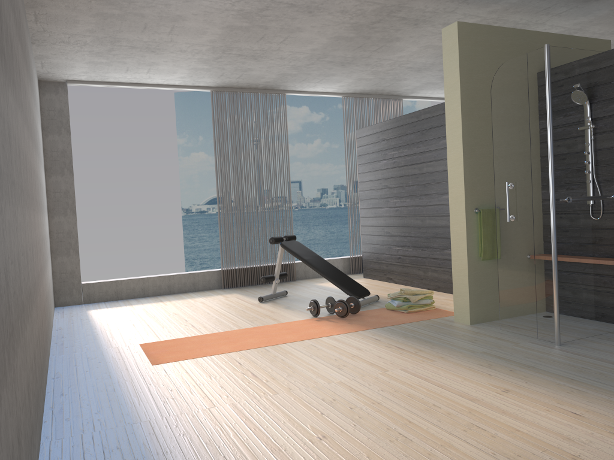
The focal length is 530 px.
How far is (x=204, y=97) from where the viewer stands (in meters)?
37.4

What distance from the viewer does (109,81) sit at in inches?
260

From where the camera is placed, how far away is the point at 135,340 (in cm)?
455

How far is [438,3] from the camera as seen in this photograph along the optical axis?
4.61m

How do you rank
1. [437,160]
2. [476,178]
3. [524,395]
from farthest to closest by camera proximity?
[437,160], [476,178], [524,395]

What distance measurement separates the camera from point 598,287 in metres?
3.85

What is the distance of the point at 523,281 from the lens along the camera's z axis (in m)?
3.93

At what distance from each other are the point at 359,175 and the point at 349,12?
10.4 ft

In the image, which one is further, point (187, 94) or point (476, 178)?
point (187, 94)

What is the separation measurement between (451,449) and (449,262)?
12.8ft

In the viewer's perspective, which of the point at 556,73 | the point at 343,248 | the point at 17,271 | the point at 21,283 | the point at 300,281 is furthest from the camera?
the point at 343,248

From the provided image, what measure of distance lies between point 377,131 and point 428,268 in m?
2.02

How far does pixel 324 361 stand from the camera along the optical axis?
362 centimetres

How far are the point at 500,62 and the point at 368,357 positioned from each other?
2767mm

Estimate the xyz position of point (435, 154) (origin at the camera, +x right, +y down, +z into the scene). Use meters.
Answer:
(1.47, -0.86, 6.08)

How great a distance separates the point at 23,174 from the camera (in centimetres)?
265

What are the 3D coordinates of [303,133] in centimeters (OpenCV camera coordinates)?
(-23, -667, 3687)

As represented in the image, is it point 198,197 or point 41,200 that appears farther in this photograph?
point 198,197

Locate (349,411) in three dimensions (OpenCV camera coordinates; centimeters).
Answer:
(22, 93, 272)

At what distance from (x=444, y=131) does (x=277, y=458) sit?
4.53 metres

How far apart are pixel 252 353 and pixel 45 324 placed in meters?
1.53

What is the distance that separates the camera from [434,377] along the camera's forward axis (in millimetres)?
3165

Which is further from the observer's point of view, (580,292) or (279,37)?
(279,37)
